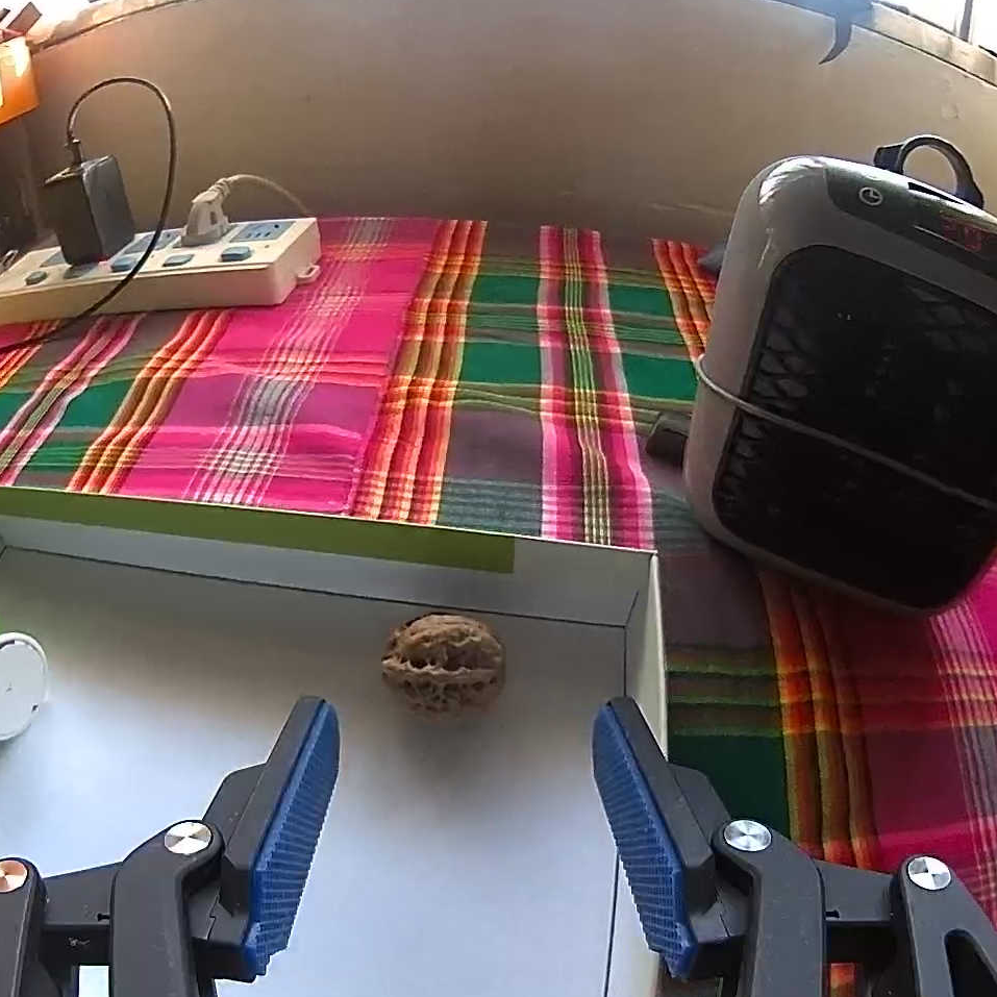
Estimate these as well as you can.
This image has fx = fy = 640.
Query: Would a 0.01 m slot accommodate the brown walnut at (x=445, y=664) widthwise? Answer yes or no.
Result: no
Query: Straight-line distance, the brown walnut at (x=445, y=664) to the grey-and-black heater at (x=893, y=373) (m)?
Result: 0.138 m
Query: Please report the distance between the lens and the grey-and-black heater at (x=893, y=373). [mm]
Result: 133 mm
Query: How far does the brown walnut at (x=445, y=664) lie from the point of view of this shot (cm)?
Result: 15.4 cm
